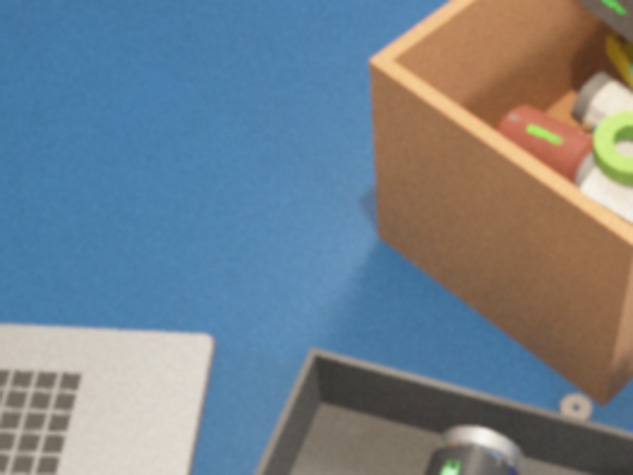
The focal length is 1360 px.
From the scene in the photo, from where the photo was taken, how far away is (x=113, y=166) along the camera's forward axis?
129.1 cm

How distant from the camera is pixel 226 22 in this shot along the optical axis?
1400 millimetres

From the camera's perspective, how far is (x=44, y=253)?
1234 mm

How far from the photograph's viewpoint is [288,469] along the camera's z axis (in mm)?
1071

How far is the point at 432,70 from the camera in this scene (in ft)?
3.610

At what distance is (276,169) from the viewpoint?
1.278 meters
